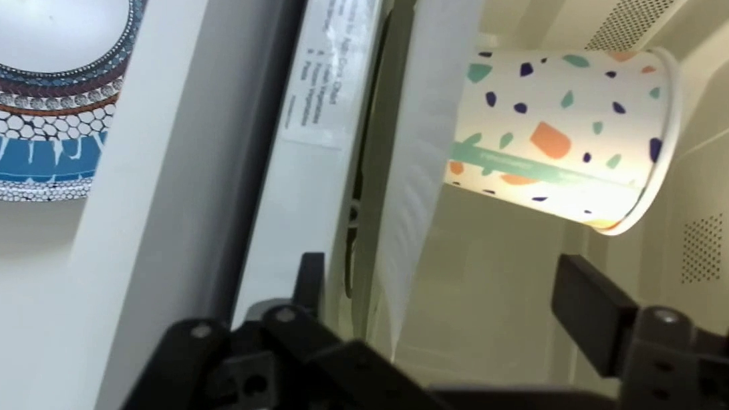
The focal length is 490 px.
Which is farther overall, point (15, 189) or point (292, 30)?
point (15, 189)

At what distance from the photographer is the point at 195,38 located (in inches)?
5.75

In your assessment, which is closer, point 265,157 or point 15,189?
point 265,157

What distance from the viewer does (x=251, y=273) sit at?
17.2cm

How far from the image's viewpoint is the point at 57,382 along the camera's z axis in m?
0.123

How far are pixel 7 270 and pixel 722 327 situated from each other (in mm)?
639

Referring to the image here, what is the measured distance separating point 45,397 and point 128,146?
0.070 m

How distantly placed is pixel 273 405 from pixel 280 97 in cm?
14.7

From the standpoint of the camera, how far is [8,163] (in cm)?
46.0

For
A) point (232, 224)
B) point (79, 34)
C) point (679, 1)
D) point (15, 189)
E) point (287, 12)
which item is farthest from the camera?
point (79, 34)

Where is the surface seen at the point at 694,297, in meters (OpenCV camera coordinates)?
(0.214, 0.061, 0.326)

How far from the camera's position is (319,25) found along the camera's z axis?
0.642 feet

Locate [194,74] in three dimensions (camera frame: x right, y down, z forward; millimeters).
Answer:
(-52, -40, 148)

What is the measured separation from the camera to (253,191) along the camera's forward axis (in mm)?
212

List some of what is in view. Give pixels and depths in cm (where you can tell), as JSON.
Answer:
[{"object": "speckled cup", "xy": [557, 129]}, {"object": "microwave", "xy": [506, 274], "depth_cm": 48.8}]

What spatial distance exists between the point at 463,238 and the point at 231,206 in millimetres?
336

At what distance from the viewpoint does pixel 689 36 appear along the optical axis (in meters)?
0.352

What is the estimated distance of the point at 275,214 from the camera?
0.583 ft
